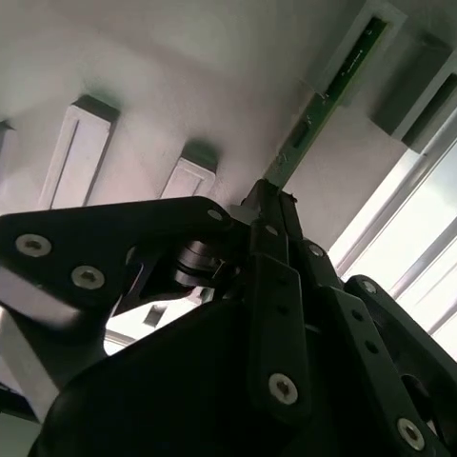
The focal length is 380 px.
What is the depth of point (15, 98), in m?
0.155
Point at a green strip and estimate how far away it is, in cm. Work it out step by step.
Pixel: (316, 114)
Edge pixels: (270, 182), (380, 20)
Size in the image = √((380 - 270)² + (182 - 20)²) = 196 px
True size ≈ 7.3 cm
Distance = focal length · true size / size in the image = 380 · 7.3 / 196 = 14.2 cm
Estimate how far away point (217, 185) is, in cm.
17.7
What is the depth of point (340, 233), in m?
0.194
